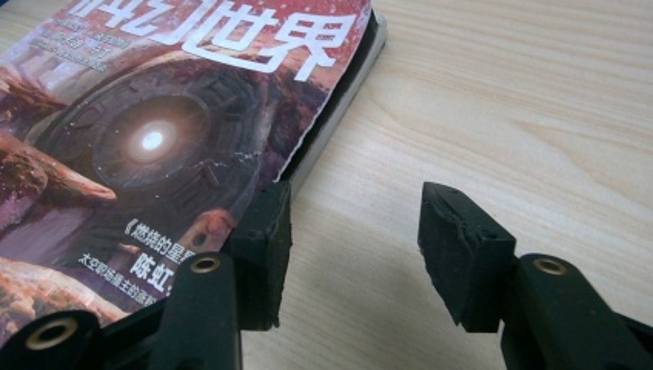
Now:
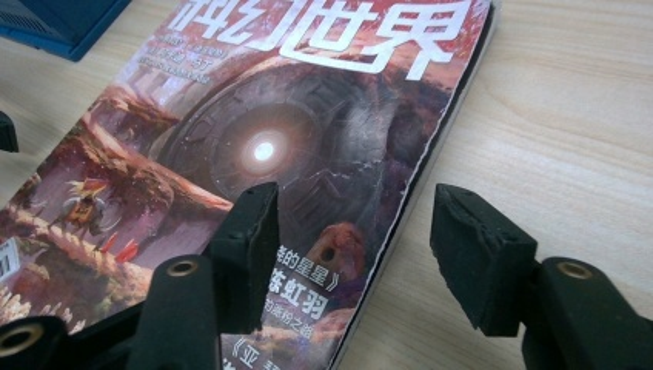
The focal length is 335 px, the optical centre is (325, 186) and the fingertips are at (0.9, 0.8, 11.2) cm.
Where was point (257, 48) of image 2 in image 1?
[160, 41]
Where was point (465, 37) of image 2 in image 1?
[347, 46]
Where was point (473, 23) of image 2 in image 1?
[354, 34]
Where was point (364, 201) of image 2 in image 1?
[240, 189]
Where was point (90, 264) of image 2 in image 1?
out of view
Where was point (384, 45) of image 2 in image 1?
[279, 48]
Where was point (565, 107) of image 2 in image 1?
[433, 115]
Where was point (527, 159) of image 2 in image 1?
[398, 159]
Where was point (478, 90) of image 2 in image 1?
[363, 96]
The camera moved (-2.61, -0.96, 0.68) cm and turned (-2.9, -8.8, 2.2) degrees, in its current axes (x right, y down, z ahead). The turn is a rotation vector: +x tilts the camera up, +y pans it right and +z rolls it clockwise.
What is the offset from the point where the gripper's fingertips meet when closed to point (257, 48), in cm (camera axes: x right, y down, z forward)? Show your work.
In image 1: (160, 41)
Lens distortion: small
Corrected for the turn = (160, 41) rotated by (2.9, 8.8, -2.2) degrees = (212, 35)
Shift in x = 212 - 257 = -45 px
Pixels from centre = 212 - 325 = -113 px
Depth = (focal length * move right - pixels from centre * move ahead) / shift = (335 * (-2.61) - (-113) * 0.68) / (-45) = (-874.35 - (-76.84)) / (-45) = -797.51 / (-45) = 17.7 cm
Right of the camera = (x - centre x) * depth / focal length = (257 - 325) * 17.7 / 335 = -3.6 cm
Down from the camera = (y - centre y) * depth / focal length = (48 - 186) * 17.7 / 335 = -7.3 cm
From the fingertips = (right, down, depth) - fingertips = (-3.6, -7.3, 17.7) - (0.9, 0.8, 11.2) = (-4.5, -8.1, 6.5) cm
Would the fingertips close on that exact spot? no
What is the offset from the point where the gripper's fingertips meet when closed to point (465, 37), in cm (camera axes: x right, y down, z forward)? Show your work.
In image 1: (347, 46)
Lens distortion: small
Corrected for the turn = (347, 46) rotated by (2.9, 8.8, -2.2) degrees = (395, 21)
Shift in x = 395 - 465 = -70 px
Pixels from centre = 395 - 325 = 70 px
Depth = (focal length * move right - pixels from centre * move ahead) / shift = (335 * (-2.61) - 70 * 0.68) / (-70) = (-874.35 - 47.6) / (-70) = -921.95 / (-70) = 13.2 cm
Right of the camera = (x - centre x) * depth / focal length = (465 - 325) * 13.2 / 335 = 5.5 cm
Down from the camera = (y - centre y) * depth / focal length = (37 - 186) * 13.2 / 335 = -5.9 cm
From the fingertips = (right, down, depth) - fingertips = (5.5, -5.9, 13.2) - (0.9, 0.8, 11.2) = (4.6, -6.7, 2.0) cm
Would the fingertips close on that exact spot? no
